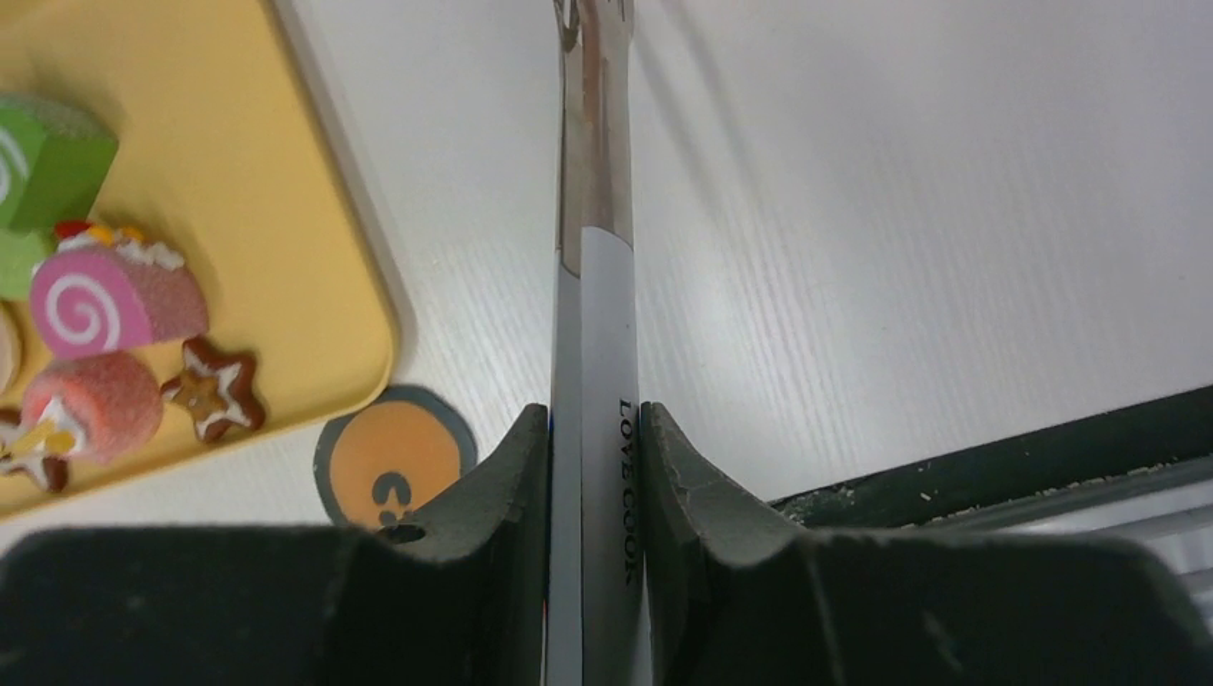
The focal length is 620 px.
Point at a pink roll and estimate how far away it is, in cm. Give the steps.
Location: (115, 299)
Endpoints: (107, 247), (125, 348)
Size in the image = √((125 - 107)² + (348 - 247)²) = 103 px
Real size ≈ 4.4 cm
Depth = focal length · real size / size in the image = 620 · 4.4 / 103 = 26.5 cm
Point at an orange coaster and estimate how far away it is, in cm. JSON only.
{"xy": [398, 449], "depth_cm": 30.0}
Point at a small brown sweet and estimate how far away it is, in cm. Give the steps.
Location: (208, 389)
Endpoints: (200, 336), (220, 437)
Size in the image = √((220 - 200)² + (437 - 336)²) = 103 px
Real size ≈ 5.0 cm
Depth = focal length · real size / size in the image = 620 · 5.0 / 103 = 30.1 cm
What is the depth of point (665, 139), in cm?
25.5
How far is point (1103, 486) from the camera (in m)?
0.27
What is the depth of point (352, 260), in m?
0.28
